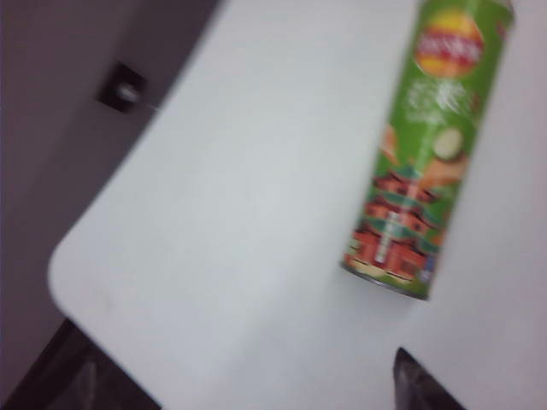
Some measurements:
[request] Point <114, 225> — depth? Reply in plain English.
[reply] Estimated at 40.3 centimeters.
[request] What's the distance from my viewpoint to point <510, 175>? Reply in plain English.
[reply] Estimated at 30.4 centimeters.
[request] Point <322, 98> is how far from the camera? Reply in plain English.
[reply] 35.4 centimeters.
[request] Based on this photo, what's the distance between point <530, 174> and point <510, 175>? Reply in plain English.
[reply] That's roughly 1.3 centimeters.
